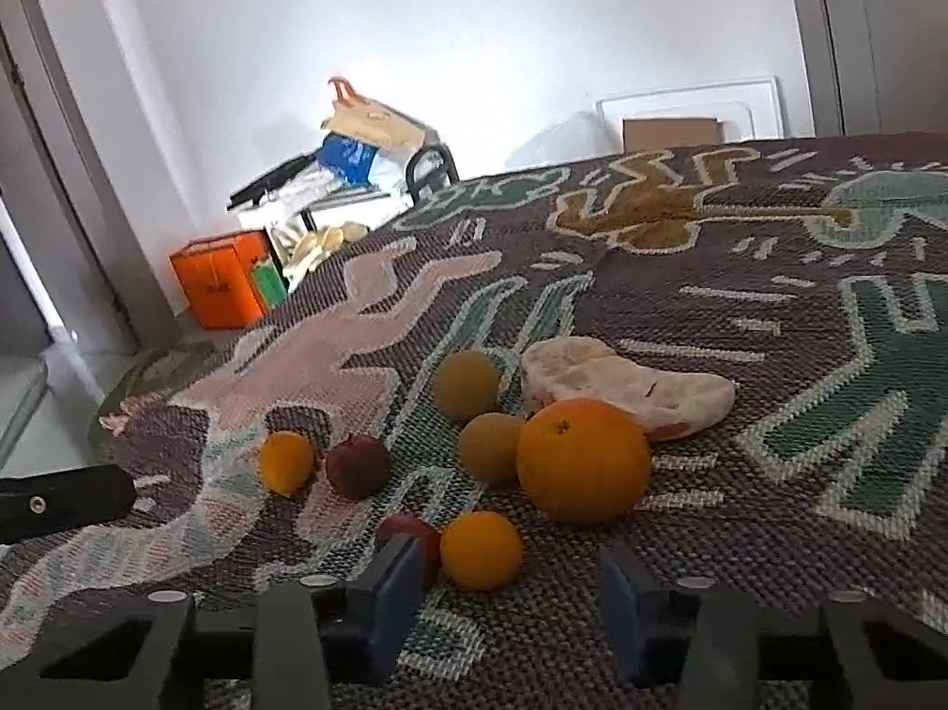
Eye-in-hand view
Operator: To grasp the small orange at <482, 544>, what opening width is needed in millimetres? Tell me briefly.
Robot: About 25 mm, judging by the image.
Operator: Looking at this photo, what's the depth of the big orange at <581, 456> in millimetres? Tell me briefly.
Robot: 206 mm from the camera.
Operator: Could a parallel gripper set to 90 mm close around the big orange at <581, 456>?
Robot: Yes.
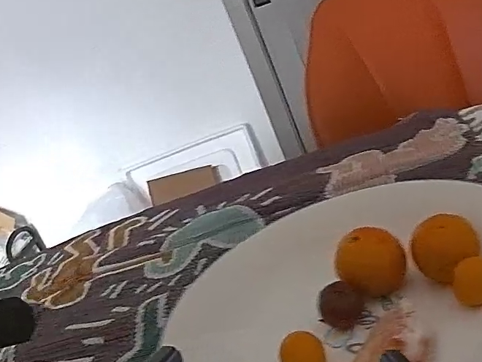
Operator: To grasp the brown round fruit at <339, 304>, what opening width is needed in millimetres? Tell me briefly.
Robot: About 25 mm, judging by the image.
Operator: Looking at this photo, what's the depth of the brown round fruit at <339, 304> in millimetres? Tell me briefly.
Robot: 287 mm from the camera.
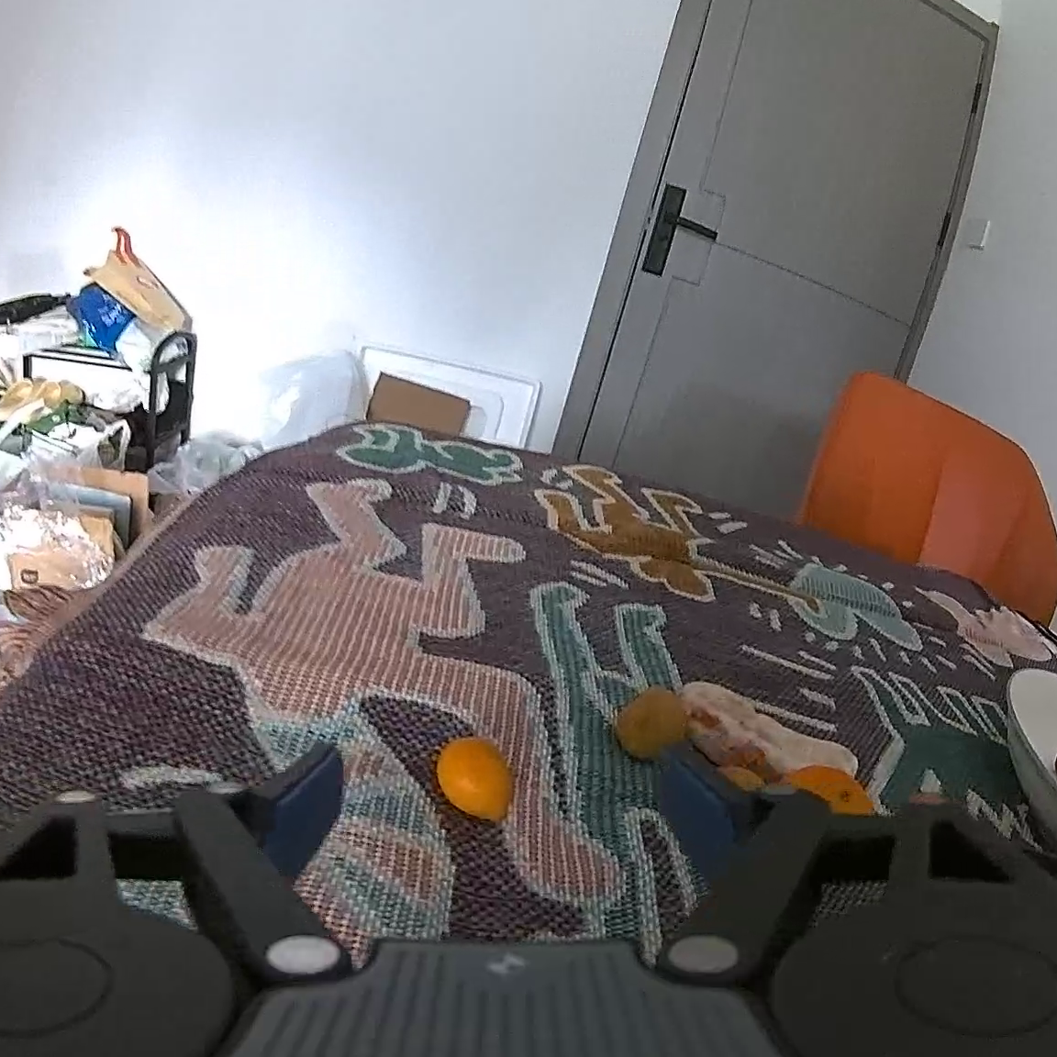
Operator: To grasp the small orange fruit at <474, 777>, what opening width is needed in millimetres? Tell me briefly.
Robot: About 25 mm, judging by the image.
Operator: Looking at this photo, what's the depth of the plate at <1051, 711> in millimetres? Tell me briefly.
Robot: 332 mm from the camera.
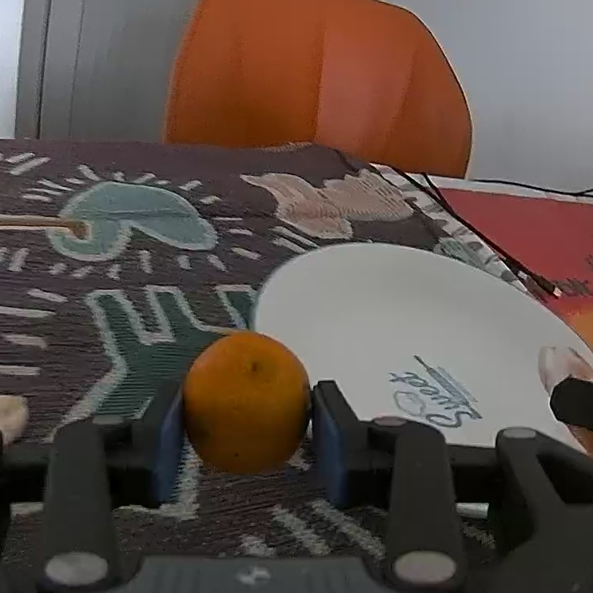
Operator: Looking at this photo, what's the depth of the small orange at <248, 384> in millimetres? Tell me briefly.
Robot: 128 mm from the camera.
